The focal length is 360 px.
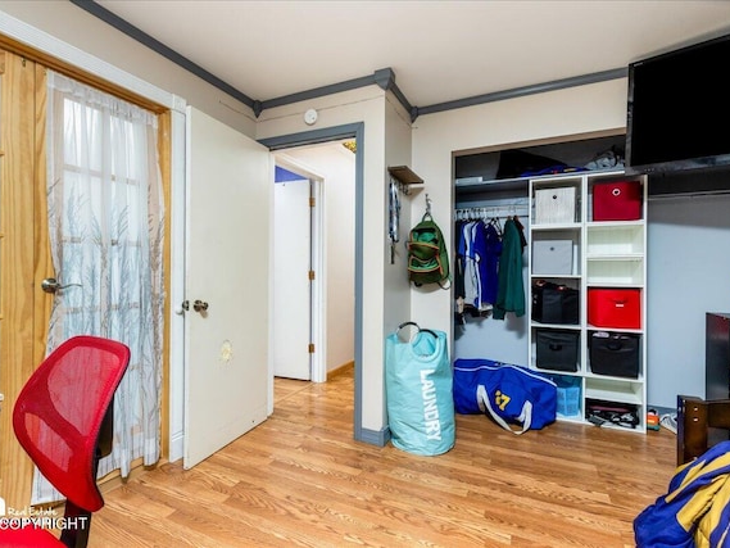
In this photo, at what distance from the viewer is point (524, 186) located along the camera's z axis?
312cm

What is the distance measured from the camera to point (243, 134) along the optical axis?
103 inches

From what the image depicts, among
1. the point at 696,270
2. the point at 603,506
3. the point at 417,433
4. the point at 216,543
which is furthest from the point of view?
the point at 696,270

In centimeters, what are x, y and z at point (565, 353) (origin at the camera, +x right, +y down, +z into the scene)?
(148, 59, 272)

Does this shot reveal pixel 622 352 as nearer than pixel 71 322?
No

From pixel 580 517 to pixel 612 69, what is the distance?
8.43 ft

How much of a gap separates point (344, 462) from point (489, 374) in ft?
4.35

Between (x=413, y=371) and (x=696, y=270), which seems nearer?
(x=413, y=371)

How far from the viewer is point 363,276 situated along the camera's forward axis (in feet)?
8.02

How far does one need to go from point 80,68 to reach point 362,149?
1.52 m

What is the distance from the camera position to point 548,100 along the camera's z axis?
100.0 inches

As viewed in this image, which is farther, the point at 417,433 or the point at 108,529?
the point at 417,433

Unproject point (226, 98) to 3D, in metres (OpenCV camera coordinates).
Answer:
(-0.97, -1.23, 2.52)

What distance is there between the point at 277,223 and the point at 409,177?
173 cm

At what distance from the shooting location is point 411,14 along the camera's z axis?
1.84m

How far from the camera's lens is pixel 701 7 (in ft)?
5.95

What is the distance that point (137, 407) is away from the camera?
1.93 m

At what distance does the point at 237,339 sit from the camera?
7.86 ft

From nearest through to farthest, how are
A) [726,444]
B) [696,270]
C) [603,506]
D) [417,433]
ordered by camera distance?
[726,444] → [603,506] → [417,433] → [696,270]

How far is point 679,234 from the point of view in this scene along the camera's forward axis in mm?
2713

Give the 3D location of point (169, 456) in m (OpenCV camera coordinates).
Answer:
(-1.13, 1.06, 2.08)

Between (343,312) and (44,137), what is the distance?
296 cm

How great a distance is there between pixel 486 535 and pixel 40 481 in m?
1.94
